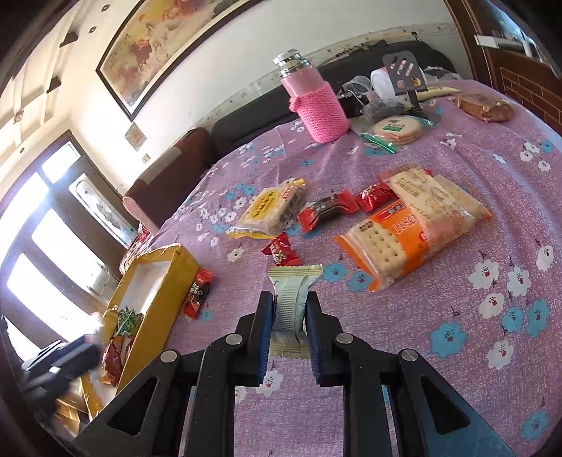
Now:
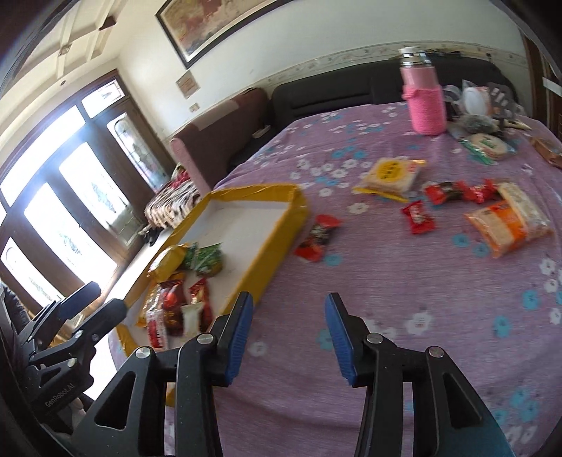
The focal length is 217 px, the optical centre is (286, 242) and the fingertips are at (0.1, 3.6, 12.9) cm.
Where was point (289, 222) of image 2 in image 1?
[171, 284]
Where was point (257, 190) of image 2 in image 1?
[161, 252]
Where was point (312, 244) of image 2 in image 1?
[191, 301]
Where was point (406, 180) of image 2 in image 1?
[275, 211]
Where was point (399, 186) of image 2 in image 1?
[267, 221]
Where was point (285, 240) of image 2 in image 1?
[171, 301]
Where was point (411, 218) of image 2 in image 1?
[273, 259]
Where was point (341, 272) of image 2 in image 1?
[210, 328]
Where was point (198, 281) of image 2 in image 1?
[127, 342]
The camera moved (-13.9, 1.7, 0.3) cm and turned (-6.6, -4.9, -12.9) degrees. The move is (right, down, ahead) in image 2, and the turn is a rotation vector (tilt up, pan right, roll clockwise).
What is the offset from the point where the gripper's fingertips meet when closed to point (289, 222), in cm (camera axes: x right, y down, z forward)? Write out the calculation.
In image 1: (171, 284)
Lens distortion: too large to triangulate
Estimated depth ~ 26.5 cm
Right of the camera = (x - centre x) * depth / focal length = (289 - 286) * 26.5 / 217 = 0.4 cm
Down from the camera = (y - centre y) * depth / focal length = (222 - 242) * 26.5 / 217 = -2.4 cm
Offset = (right, down, depth) - fingertips = (0.4, -2.4, 26.5) - (0.1, 3.6, 12.9) = (0.3, -6.0, 13.6) cm
Between the fingers? no
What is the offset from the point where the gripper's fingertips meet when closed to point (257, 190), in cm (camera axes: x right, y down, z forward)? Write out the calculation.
In image 1: (161, 252)
Lens distortion: too large to triangulate
Estimated depth ~ 35.2 cm
Right of the camera ~ -4.8 cm
Down from the camera ~ -8.6 cm
Offset = (right, down, depth) - fingertips = (-4.8, -8.6, 35.2) - (0.1, 3.6, 12.9) = (-4.9, -12.2, 22.3) cm
Between the fingers? no
